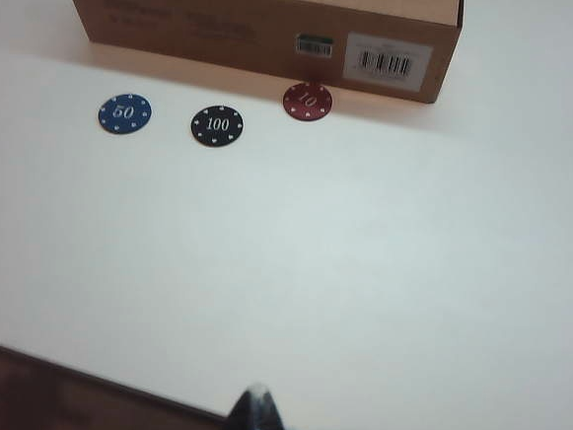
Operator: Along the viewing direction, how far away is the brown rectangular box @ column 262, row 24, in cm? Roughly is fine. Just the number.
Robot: 33
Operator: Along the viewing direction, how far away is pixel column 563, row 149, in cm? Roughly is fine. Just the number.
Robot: 32
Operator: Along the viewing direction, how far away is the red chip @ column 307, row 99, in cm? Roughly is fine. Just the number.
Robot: 35
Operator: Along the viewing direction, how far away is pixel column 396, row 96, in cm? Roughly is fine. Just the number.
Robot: 35
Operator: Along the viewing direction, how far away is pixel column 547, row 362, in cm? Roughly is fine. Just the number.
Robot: 25
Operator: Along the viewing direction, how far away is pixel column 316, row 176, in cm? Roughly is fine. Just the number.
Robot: 31
